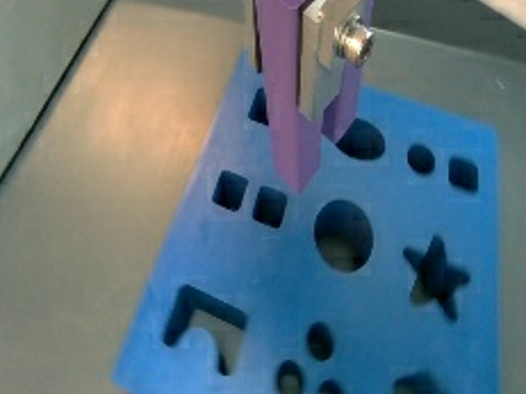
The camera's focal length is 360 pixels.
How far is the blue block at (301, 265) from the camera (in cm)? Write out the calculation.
Real size: about 23.2 cm
Opposite edges: (168, 232), (497, 314)
Size in the image = sqrt((497 - 168)^2 + (314 - 232)^2) = 339 px
Depth = focal length * real size / size in the image = 360 * 23.2 / 339 = 24.6 cm
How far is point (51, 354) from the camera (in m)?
0.275
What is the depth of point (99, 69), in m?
0.398
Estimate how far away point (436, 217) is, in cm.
26.5
